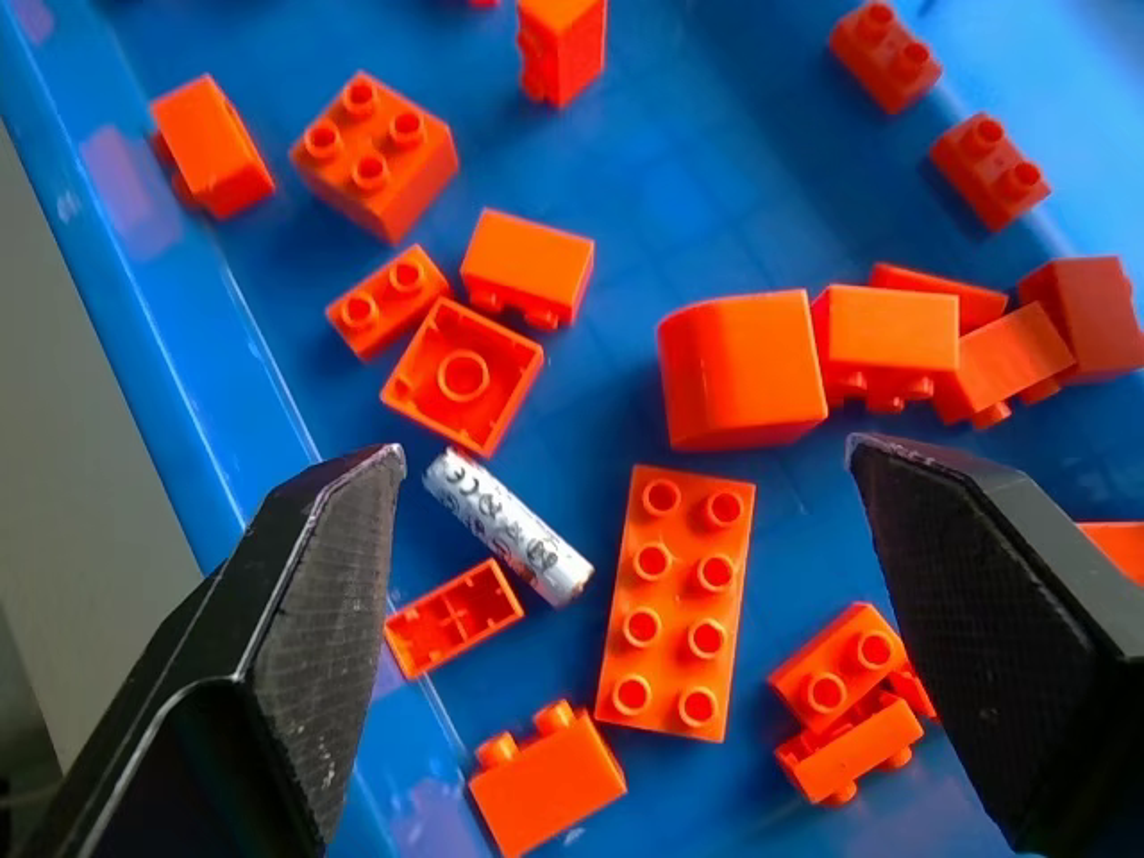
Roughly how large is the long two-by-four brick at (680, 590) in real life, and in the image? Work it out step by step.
Real size ≈ 5.9 cm
Opposite edges: (658, 732), (698, 476)
Size in the image = sqrt((698 - 658)^2 + (732 - 476)^2) = 259 px
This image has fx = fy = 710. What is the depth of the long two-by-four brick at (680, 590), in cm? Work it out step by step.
Distance from the camera = focal length * real size / size in the image = 710 * 5.9 / 259 = 16.2 cm
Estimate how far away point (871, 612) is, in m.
0.163
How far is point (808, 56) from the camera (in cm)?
20.6
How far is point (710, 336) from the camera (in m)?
0.159
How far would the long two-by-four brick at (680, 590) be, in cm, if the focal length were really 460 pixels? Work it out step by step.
Distance from the camera = focal length * real size / size in the image = 460 * 5.9 / 259 = 10.5 cm
